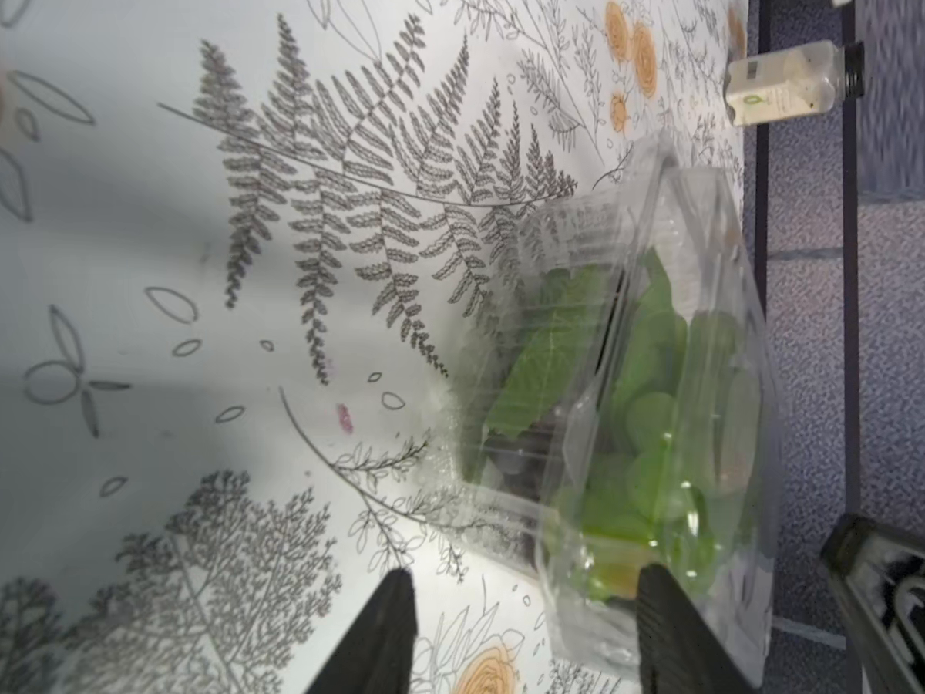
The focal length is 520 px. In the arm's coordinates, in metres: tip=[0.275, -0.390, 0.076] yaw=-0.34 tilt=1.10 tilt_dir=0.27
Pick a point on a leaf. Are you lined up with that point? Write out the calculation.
Leaf: pixel (5, 173)
Where the gripper would land if it went straight down: (323, 529)
Error right in the image ≈ -0.058 m
Error up in the image ≈ 0.066 m
Image right, in the arm's axes = (cos(yaw), sin(yaw)) = (cos(-0.34), sin(-0.34)) = (0.943, -0.333)
Image up, in the arm's axes = (-sin(yaw), cos(yaw)) = (0.333, 0.943)
Move = error right × image right + error up × image up = -0.058 × (0.943, -0.333) + 0.066 × (0.333, 0.943) = (-0.033, 0.082) m
Goal = tip + move = (0.275, -0.390) + (-0.033, 0.082) = (0.242, -0.308) m
Length of the move = √((-0.033)² + 0.082²) = 0.088 m
Lined up (within 0.02 m)? 0.088 ≥ 0.02, so no
